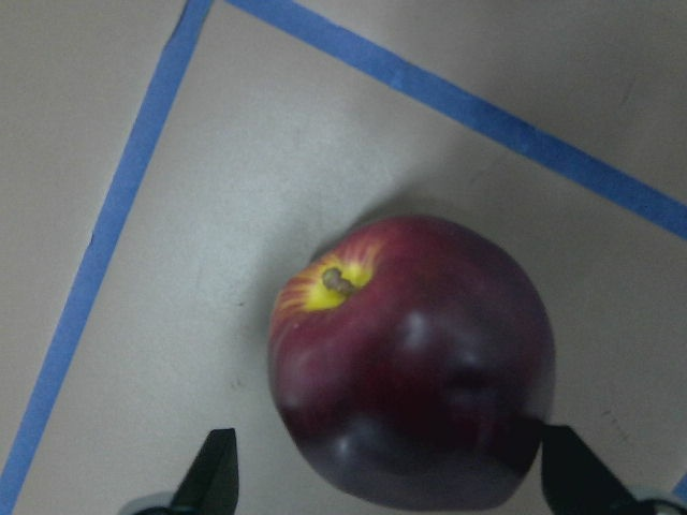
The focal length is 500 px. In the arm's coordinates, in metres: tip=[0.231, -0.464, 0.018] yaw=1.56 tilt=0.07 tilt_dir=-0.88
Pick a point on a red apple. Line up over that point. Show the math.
Red apple: pixel (411, 340)
Spot straight below the gripper: (385, 437)
Gap right in the picture ≈ 0.007 m
Gap up in the picture ≈ 0.040 m
Picture right, in the arm's axes = (cos(yaw), sin(yaw)) = (cos(1.56), sin(1.56)) = (0.011, 1.000)
Picture up, in the arm's axes = (-sin(yaw), cos(yaw)) = (-1.000, 0.011)
Move = gap right × picture right + gap up × picture up = 0.007 × (0.011, 1.000) + 0.040 × (-1.000, 0.011) = (-0.040, 0.007) m
New position = tip + move = (0.231, -0.464) + (-0.040, 0.007) = (0.191, -0.457) m
Length of the move = √((-0.040)² + 0.007²) = 0.041 m
Lined up to begin with (within 0.02 m)? 0.041 ≥ 0.02, so no
